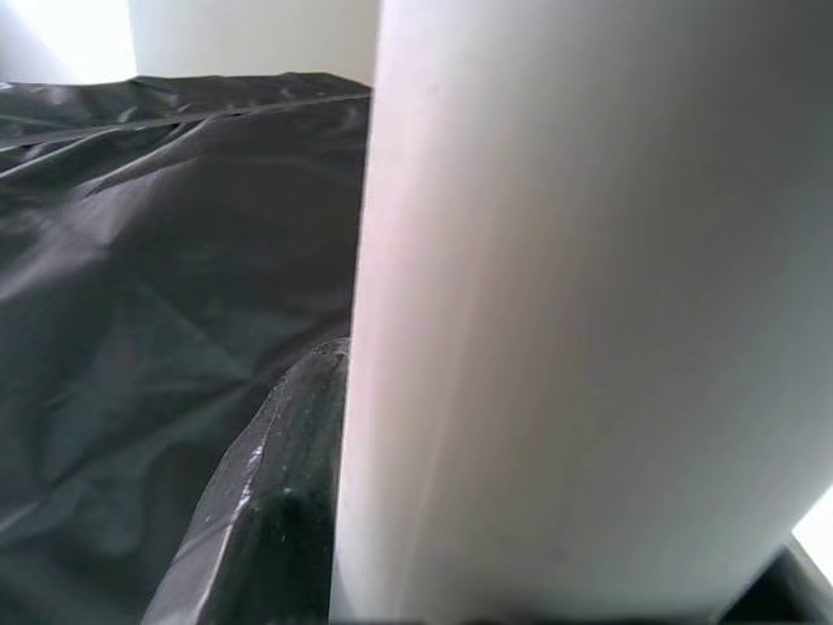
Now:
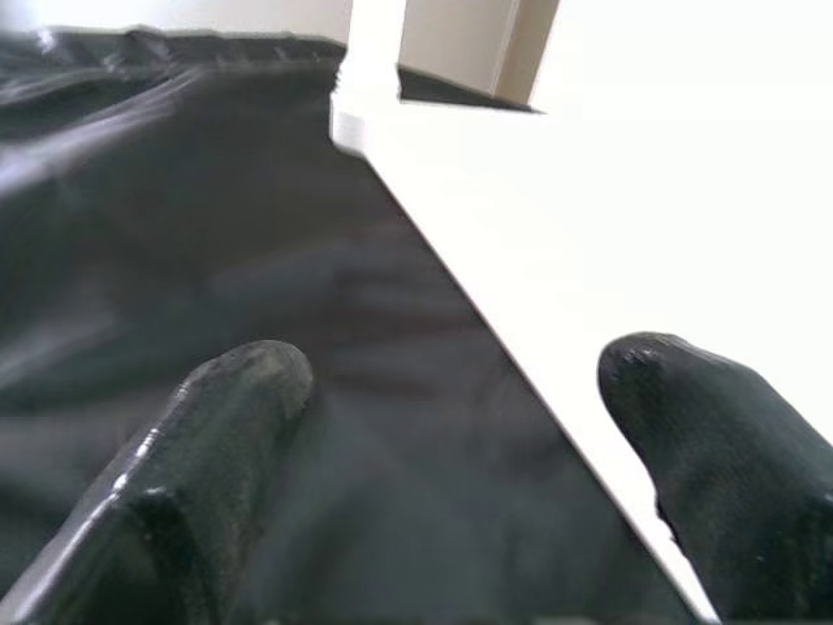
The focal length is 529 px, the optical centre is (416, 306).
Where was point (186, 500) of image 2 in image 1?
on the gripper
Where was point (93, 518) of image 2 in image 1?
on the gripper
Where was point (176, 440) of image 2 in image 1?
on the gripper
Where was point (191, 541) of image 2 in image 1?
on the gripper
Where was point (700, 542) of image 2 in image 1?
on the gripper
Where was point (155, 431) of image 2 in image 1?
on the gripper
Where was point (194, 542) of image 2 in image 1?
on the gripper
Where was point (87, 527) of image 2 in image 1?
on the gripper
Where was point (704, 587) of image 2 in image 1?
on the gripper
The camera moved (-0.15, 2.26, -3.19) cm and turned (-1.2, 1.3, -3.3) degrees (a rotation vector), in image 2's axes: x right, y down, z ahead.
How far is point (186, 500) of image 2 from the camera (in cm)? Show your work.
Match in image 1: it moves with the camera, so can't triangulate
Depth ≈ 6.1 cm
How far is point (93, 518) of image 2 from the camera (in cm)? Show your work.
Match in image 1: it moves with the camera, so can't triangulate
Depth ≈ 5.9 cm
